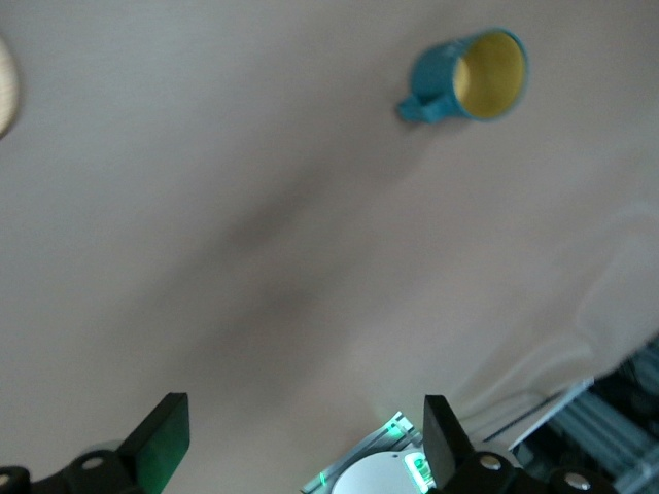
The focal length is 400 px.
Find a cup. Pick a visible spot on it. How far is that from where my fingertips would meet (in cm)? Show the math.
Where the fingertips would meet: at (307, 402), depth: about 16.4 cm
Cup: at (472, 77), depth: about 43.2 cm
Forward = object depth - fingertip depth = 43.2 - 16.4 = 26.8 cm
Right of the fingertips: about 16.2 cm
Down from the fingertips: about -25.1 cm
Total distance = sqrt(forward^2 + right^2 + down^2) = sqrt(26.8^2 + 16.2^2 + (-25.1)^2) = 40.1 cm
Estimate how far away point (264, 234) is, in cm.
45.3
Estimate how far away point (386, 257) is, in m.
0.51
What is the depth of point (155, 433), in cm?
12.3
